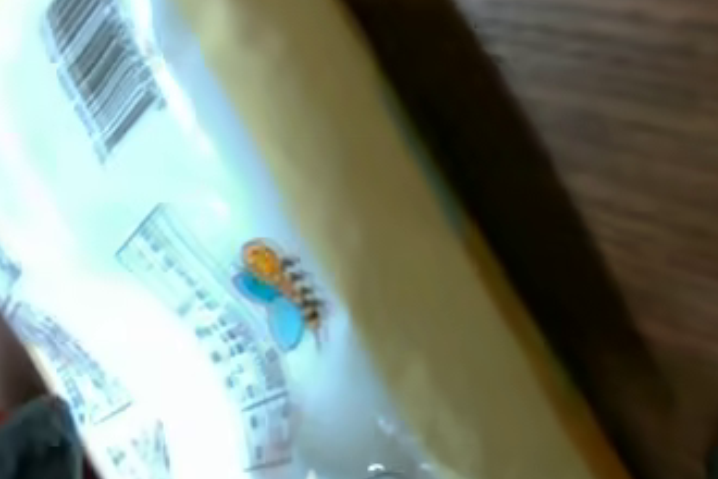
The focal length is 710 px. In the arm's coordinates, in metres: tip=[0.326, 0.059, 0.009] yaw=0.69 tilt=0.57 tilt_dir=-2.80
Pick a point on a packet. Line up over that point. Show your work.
Packet: at (273, 220)
Where the gripper would land: (396, 433)
Error right in the picture ≈ -0.015 m
Error up in the picture ≈ 0.029 m
Picture right, in the arm's axes = (cos(yaw), sin(yaw)) = (cos(0.69), sin(0.69)) = (0.771, 0.637)
Picture up, in the arm's axes = (-sin(yaw), cos(yaw)) = (-0.637, 0.771)
Move = error right · picture right + error up · picture up = -0.015 · (0.771, 0.637) + 0.029 · (-0.637, 0.771) = (-0.030, 0.013) m
New position = tip + move = (0.326, 0.059) + (-0.030, 0.013) = (0.296, 0.072) m
Length of the move = √((-0.030)² + 0.013²) = 0.033 m
Lined up already (within 0.02 m)? 0.033 ≥ 0.02, so no
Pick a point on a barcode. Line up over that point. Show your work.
Barcode: at (101, 59)
Where the gripper would land: (396, 433)
Error right in the picture ≈ -0.045 m
Error up in the picture ≈ 0.048 m
Picture right, in the arm's axes = (cos(yaw), sin(yaw)) = (cos(0.69), sin(0.69)) = (0.771, 0.637)
Picture up, in the arm's axes = (-sin(yaw), cos(yaw)) = (-0.637, 0.771)
Move = error right · picture right + error up · picture up = -0.045 · (0.771, 0.637) + 0.048 · (-0.637, 0.771) = (-0.065, 0.008) m
New position = tip + move = (0.326, 0.059) + (-0.065, 0.008) = (0.261, 0.067) m
Length of the move = √((-0.065)² + 0.008²) = 0.065 m
Lined up already (within 0.02 m)? 0.065 ≥ 0.02, so no
